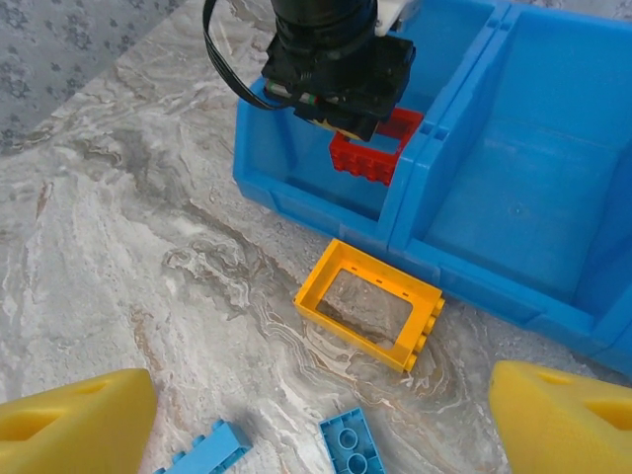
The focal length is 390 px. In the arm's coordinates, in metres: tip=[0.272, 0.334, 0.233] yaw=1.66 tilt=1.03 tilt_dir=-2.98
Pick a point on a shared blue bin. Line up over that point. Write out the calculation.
Shared blue bin: at (506, 204)
Spot straight below the gripper: (360, 451)
Error right in the image: about 0.148 m
Error up in the image: about 0.197 m
Image right, in the arm's axes = (cos(yaw), sin(yaw)) = (cos(1.66), sin(1.66)) = (-0.089, 0.996)
Image up, in the arm's axes = (-sin(yaw), cos(yaw)) = (-0.996, -0.089)
Move = error right * image right + error up * image up = 0.148 * (-0.089, 0.996) + 0.197 * (-0.996, -0.089) = (-0.209, 0.130) m
Target = tip + move = (0.272, 0.334) + (-0.209, 0.130) = (0.063, 0.464) m
Length of the move = sqrt((-0.209)^2 + 0.130^2) = 0.246 m
Lined up before the move (within 0.02 m)? 0.246 >= 0.02, so no
